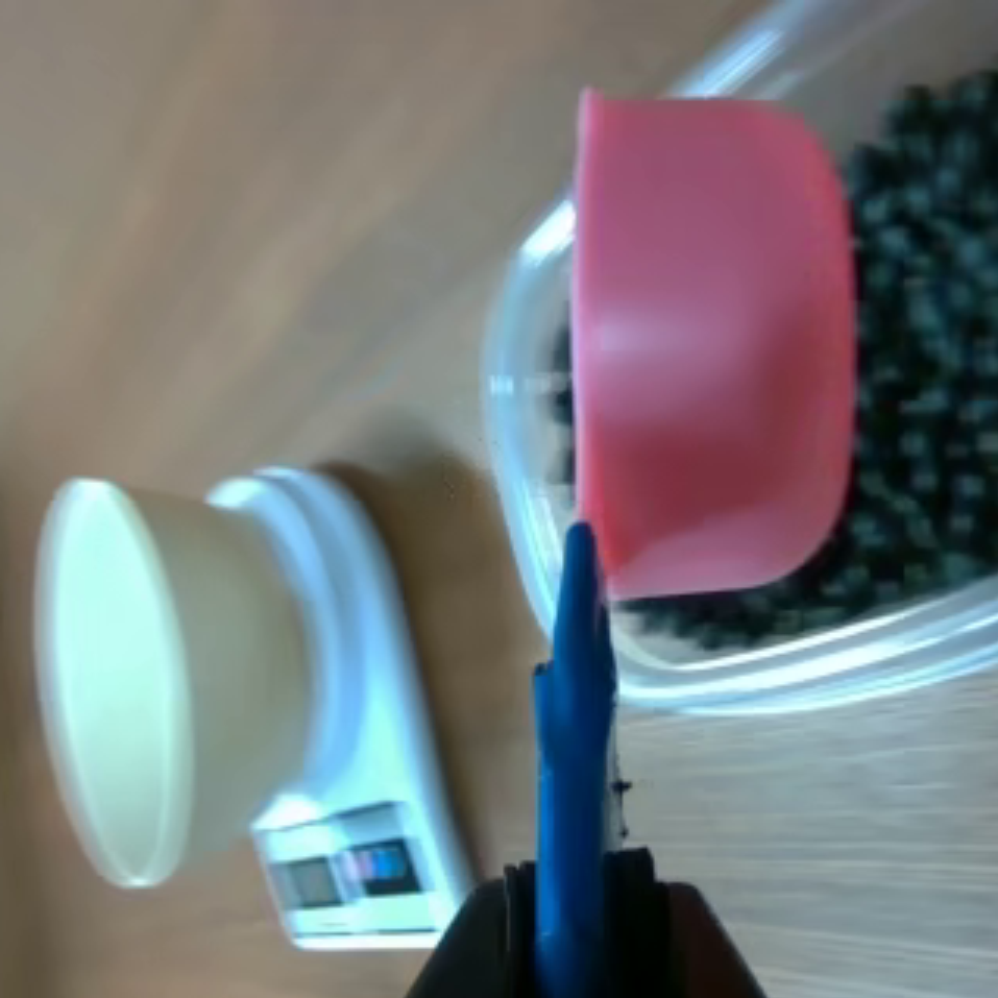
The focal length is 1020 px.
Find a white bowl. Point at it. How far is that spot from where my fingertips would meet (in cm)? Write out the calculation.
Where the fingertips would meet: pixel (591, 934), depth ≈ 9.5 cm
White bowl: pixel (170, 627), depth ≈ 35.5 cm
Ahead = object depth - fingertip depth = 35.5 - 9.5 = 26.0 cm
Right of the fingertips ≈ -14.8 cm
Down from the fingertips ≈ -1.2 cm
Distance = sqrt(ahead^2 + right^2 + down^2) = sqrt(26.0^2 + (-14.8)^2 + (-1.2)^2) = 29.9 cm
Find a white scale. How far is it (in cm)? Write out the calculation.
Pixel: (358, 833)
Edge pixels: (262, 470), (385, 946)
Apparent size = sqrt((385 - 262)^2 + (946 - 470)^2) = 492 px
Actual size ≈ 21.2 cm
Depth = focal length * actual size / apparent size = 1020 * 21.2 / 492 = 44.0 cm
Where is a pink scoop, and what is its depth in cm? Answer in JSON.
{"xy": [711, 317], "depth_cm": 12.6}
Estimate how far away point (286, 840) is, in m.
0.487
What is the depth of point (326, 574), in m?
0.411
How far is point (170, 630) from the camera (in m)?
0.354
